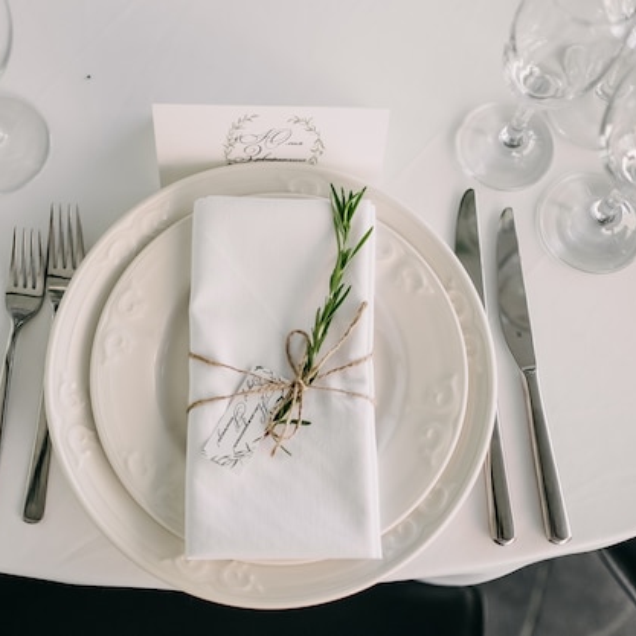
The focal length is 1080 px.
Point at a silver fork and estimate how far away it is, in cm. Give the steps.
Pixel: (54, 285)
Edge pixels: (32, 520), (69, 206)
Apparent size = √((69 - 32)² + (520 - 206)²) = 316 px
Real size ≈ 21.1 cm
Distance = focal length × real size / apparent size = 1080 × 21.1 / 316 = 72.1 cm
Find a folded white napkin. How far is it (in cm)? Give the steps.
Pixel: (253, 331)
Edge pixels: (269, 200), (290, 557)
Apparent size = √((290 - 269)² + (557 - 200)²) = 358 px
Real size ≈ 21.1 cm
Distance = focal length × real size / apparent size = 1080 × 21.1 / 358 = 63.7 cm
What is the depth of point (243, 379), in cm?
64.4
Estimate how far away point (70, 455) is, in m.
0.641
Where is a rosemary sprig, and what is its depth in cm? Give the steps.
Pixel: (331, 301)
Edge pixels: (282, 447), (362, 188)
Apparent size = √((362 - 282)² + (447 - 188)²) = 271 px
Real size ≈ 16.3 cm
Distance = focal length × real size / apparent size = 1080 × 16.3 / 271 = 65.0 cm
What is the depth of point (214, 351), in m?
0.644
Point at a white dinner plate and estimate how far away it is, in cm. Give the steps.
Pixel: (136, 517)
Edge pixels: (57, 316), (462, 502)
Apparent size = √((462 - 57)² + (502 - 316)²) = 446 px
Real size ≈ 26.8 cm
Distance = focal length × real size / apparent size = 1080 × 26.8 / 446 = 64.9 cm
